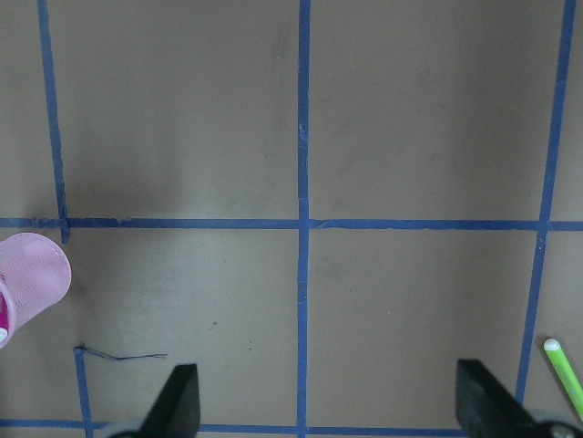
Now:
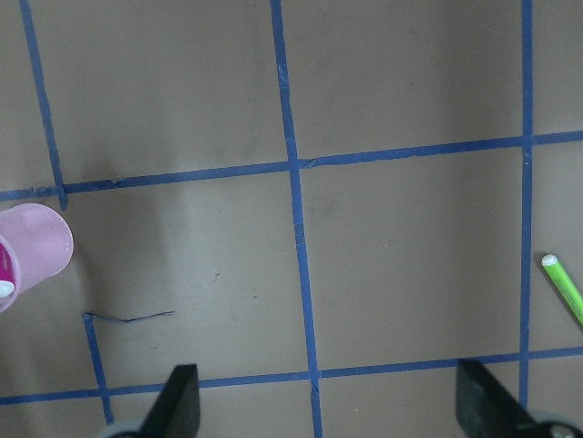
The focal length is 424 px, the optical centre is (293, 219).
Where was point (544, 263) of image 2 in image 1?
[546, 347]
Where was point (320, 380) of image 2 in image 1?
[307, 435]
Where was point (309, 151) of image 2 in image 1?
[321, 213]
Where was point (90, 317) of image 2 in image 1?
[81, 351]
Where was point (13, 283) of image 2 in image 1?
[7, 329]
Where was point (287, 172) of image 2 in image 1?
[296, 231]
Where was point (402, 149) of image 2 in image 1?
[415, 220]
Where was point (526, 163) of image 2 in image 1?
[539, 248]
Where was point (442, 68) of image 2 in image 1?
[466, 145]
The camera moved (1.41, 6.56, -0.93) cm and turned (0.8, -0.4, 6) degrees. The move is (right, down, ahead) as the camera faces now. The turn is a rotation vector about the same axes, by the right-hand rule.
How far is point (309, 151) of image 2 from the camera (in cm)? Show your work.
Match in image 1: (321, 213)
Lens distortion: small
Corrected for the turn = (321, 213) rotated by (-0.8, 0.4, -6) degrees = (323, 216)
Shift in y = 216 − 151 = 65 px
Pixels from centre = 216 − 219 = -3 px
Depth = (focal length × move down − pixels from centre × move ahead) ÷ shift = (424 × 6.56 − (-3) × (-0.93)) ÷ 65 = (2781.44 − 2.79) ÷ 65 = 2778.65 ÷ 65 = 42.7 cm
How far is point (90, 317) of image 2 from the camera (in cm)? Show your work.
Match in image 1: (81, 351)
Lens distortion: small
Corrected for the turn = (81, 351) rotated by (-0.8, 0.4, -6) degrees = (99, 378)
Shift in y = 378 − 317 = 61 px
Pixels from centre = 378 − 219 = 159 px
Depth = (focal length × move down − pixels from centre × move ahead) ÷ shift = (424 × 6.56 − 159 × (-0.93)) ÷ 61 = (2781.44 − (-147.87)) ÷ 61 = 2929.31 ÷ 61 = 48.0 cm
